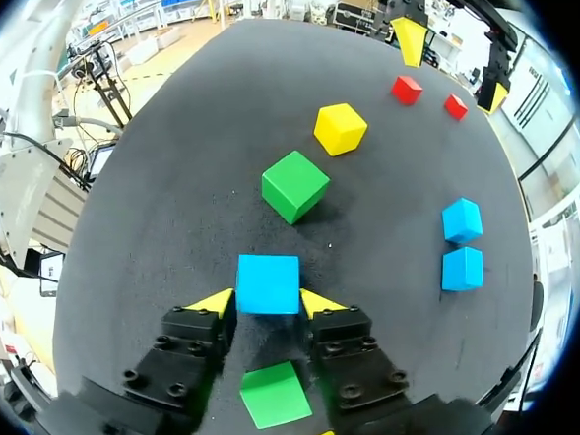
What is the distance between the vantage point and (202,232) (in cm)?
13.1

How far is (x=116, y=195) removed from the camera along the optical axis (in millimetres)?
132

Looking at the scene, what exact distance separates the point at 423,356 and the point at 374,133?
0.691 ft

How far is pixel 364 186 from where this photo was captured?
0.16 metres

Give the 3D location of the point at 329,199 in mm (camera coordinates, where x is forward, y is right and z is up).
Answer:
(152, 29, 13)

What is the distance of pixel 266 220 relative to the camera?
0.459 ft

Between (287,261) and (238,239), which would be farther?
(238,239)

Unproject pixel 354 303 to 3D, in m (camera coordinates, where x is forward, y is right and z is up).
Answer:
(0.125, 0.043, -0.057)

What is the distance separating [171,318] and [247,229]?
82 millimetres

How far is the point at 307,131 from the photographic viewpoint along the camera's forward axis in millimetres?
176

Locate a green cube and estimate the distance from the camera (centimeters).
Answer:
[274,395], 7.4 centimeters

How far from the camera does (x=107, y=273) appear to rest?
108 millimetres

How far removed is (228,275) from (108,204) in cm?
12.6

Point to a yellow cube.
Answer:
[340,128]

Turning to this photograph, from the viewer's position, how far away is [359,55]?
27.4cm

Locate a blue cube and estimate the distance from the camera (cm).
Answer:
(268,281), 9.8 cm

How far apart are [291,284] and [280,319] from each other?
1.37 inches

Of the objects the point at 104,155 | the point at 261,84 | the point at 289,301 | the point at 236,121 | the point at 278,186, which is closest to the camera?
the point at 289,301

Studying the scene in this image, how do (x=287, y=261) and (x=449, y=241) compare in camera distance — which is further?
(x=449, y=241)

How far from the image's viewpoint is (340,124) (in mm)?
144
